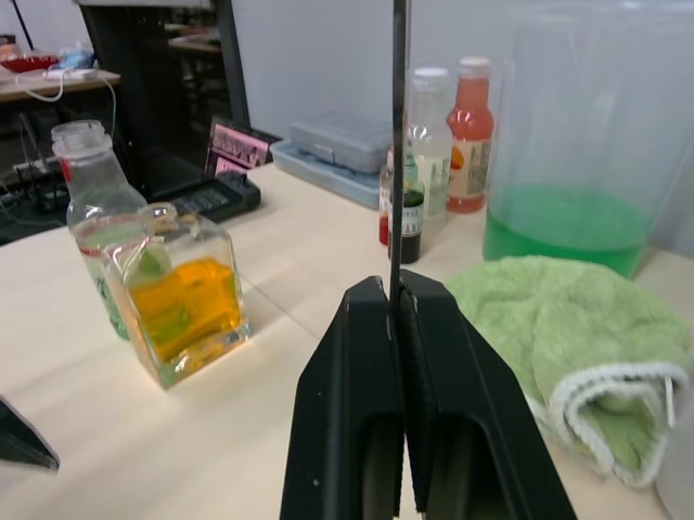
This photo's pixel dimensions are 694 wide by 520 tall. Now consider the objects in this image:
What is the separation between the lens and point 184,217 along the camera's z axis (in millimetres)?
342

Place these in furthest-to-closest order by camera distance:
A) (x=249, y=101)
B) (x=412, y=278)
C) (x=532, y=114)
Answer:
(x=249, y=101), (x=532, y=114), (x=412, y=278)

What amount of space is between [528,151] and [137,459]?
1.411ft

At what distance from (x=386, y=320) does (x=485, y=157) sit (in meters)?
0.557

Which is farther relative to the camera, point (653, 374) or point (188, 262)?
point (188, 262)

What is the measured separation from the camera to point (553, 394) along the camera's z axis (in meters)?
0.275

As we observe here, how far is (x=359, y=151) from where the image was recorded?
62.8 centimetres

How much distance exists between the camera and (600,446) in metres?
0.277

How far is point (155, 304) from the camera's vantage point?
0.321 m

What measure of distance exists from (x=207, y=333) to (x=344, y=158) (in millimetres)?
383

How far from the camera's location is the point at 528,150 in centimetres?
41.5

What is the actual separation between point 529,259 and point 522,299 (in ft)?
0.192

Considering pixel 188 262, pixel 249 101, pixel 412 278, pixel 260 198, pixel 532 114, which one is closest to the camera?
pixel 412 278

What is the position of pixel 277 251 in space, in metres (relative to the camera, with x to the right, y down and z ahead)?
(-0.087, -0.007, 0.533)

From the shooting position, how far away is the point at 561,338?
0.320 meters

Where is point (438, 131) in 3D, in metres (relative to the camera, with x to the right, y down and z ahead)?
(0.110, -0.152, 0.508)

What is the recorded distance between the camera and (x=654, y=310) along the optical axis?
365 millimetres

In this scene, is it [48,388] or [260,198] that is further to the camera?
[260,198]

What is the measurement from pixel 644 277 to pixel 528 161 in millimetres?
210

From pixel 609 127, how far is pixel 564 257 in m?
0.132

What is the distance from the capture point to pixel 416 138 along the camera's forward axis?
1.622 ft

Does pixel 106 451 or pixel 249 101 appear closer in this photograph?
pixel 106 451

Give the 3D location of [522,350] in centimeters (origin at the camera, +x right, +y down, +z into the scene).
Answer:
(13.8, 7.3, 33.3)
